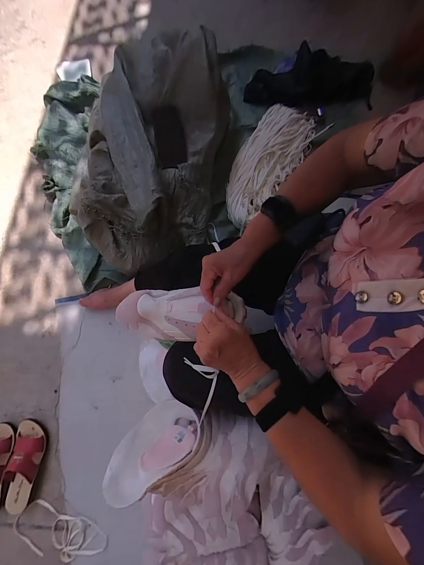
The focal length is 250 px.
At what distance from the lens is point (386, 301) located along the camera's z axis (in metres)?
0.25

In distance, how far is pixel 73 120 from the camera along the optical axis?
995 mm

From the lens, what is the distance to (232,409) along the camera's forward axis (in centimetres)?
53.7

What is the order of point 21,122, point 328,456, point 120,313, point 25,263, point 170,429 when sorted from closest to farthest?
point 328,456, point 120,313, point 170,429, point 25,263, point 21,122

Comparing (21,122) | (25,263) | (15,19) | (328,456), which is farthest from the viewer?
(15,19)

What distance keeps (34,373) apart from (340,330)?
2.971 ft

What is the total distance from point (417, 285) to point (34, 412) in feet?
3.24

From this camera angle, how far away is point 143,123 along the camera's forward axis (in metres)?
0.71

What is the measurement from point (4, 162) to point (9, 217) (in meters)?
0.24

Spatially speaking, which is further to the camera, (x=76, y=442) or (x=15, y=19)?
(x=15, y=19)

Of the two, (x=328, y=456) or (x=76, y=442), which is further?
(x=76, y=442)

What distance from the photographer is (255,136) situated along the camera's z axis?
3.090ft

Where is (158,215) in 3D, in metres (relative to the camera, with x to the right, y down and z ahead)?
(-0.146, -0.182, 0.670)

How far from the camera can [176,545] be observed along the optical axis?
0.58m

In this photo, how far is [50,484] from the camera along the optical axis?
0.71 metres

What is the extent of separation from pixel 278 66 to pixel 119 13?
0.91 meters

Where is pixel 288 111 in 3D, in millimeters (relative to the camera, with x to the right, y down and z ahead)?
(294, -653, 940)

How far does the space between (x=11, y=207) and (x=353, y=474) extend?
125.2 cm

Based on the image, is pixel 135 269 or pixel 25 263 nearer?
pixel 135 269

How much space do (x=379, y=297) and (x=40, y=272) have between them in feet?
3.26

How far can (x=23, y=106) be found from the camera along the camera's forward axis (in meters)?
1.08

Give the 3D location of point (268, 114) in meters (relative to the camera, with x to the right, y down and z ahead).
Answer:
(0.219, -0.650, 0.954)

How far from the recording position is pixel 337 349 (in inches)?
11.16
